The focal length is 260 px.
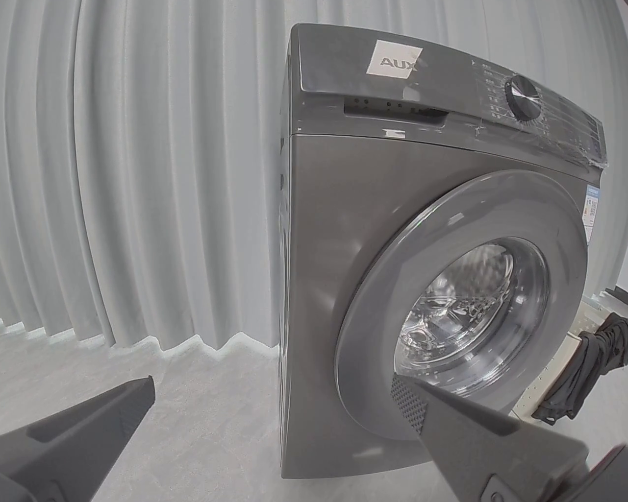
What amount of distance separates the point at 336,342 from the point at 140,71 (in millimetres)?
886

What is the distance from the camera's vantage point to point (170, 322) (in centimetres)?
83.9

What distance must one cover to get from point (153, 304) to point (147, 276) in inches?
4.38

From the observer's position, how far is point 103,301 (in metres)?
0.72

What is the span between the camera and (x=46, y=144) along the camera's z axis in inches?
20.62

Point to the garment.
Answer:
[591,355]

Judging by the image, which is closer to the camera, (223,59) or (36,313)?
(223,59)

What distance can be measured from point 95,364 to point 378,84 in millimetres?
1152

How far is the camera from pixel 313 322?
0.32 meters

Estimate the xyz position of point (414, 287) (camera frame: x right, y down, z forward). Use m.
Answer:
(0.119, 0.042, 0.295)

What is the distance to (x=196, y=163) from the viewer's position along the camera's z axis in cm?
66.9

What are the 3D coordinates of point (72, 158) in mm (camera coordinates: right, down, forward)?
(-740, -299, 549)

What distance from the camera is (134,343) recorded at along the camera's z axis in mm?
830

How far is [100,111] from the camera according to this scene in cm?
56.4

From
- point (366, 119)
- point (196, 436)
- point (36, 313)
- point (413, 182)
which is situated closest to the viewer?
point (366, 119)

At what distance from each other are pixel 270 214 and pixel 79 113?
2.285 ft

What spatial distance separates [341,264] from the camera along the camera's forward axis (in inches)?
11.77

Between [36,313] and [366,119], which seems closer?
[366,119]
